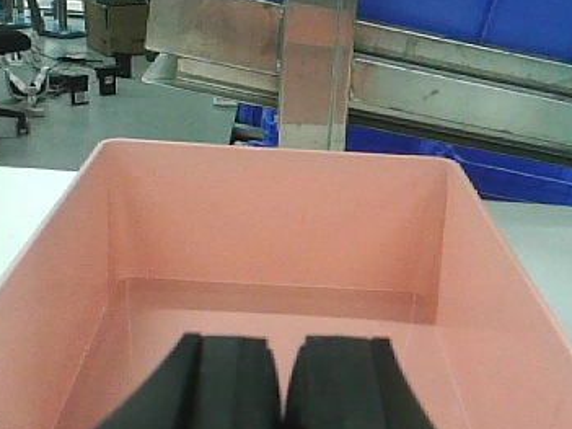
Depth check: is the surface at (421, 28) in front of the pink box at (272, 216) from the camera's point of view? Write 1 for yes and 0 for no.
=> 0
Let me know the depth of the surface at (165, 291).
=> 0.535 m
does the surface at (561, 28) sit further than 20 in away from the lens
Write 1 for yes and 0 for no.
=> 1
